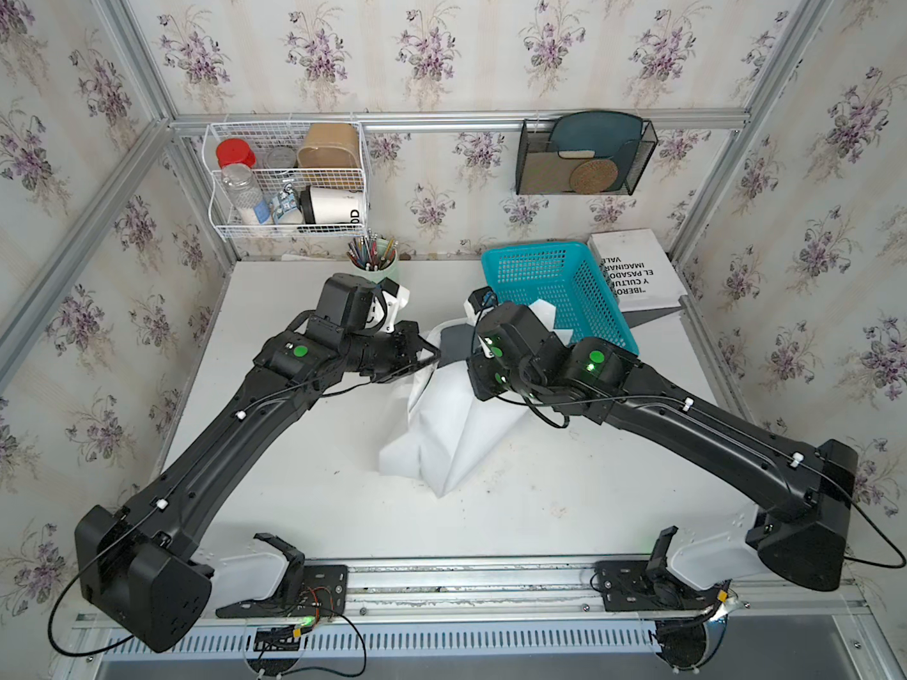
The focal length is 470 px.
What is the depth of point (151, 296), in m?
0.946
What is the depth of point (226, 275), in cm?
124.2
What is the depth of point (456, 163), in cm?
108.0
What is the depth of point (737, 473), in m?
0.433
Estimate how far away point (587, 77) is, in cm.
93.4
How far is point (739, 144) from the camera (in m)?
0.995
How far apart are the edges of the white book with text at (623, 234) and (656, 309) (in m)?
0.206
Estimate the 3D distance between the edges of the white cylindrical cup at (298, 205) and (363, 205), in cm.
12.8
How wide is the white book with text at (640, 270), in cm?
16.8
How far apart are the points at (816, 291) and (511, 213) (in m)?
0.638
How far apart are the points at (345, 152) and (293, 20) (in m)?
0.243
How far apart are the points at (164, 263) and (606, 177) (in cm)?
94.7
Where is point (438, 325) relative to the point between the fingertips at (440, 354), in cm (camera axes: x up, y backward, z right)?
4.4, -1.6, -0.3
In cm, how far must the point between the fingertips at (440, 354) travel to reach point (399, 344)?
10.1
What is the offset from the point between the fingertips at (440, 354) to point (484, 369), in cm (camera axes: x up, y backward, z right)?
-1.1, 8.9, 5.9
